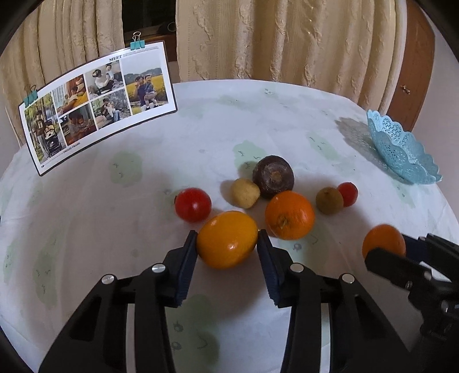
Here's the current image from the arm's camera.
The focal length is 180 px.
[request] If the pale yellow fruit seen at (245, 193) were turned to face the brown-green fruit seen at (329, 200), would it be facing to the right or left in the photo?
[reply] right
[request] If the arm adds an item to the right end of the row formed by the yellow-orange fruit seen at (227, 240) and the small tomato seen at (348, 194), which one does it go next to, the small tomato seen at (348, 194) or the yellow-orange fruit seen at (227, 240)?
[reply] the small tomato
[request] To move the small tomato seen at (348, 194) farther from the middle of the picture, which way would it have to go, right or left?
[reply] right
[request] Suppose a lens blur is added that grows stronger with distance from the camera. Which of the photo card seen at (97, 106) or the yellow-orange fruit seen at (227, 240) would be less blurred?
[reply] the yellow-orange fruit
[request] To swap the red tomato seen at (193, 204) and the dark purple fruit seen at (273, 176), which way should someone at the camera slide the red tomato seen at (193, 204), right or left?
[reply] right
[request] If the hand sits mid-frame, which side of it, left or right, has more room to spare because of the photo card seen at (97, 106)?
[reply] right
